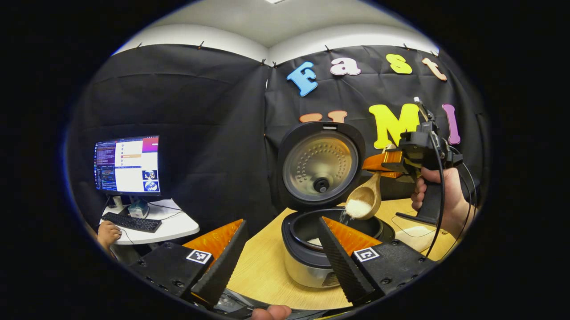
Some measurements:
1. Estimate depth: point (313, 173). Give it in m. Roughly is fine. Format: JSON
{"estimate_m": 0.33}
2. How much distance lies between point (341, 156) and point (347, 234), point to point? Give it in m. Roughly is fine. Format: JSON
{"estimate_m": 0.25}
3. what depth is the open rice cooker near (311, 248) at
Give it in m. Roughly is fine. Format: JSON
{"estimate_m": 0.20}
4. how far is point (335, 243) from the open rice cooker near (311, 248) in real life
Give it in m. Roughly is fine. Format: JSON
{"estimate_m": 0.15}
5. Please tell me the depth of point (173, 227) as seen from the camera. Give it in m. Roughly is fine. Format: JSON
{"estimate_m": 0.35}
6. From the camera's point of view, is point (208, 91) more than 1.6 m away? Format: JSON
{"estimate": false}
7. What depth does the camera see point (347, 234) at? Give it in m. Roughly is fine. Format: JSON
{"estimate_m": 0.10}
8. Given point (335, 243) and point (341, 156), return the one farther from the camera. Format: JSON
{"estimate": "point (341, 156)"}
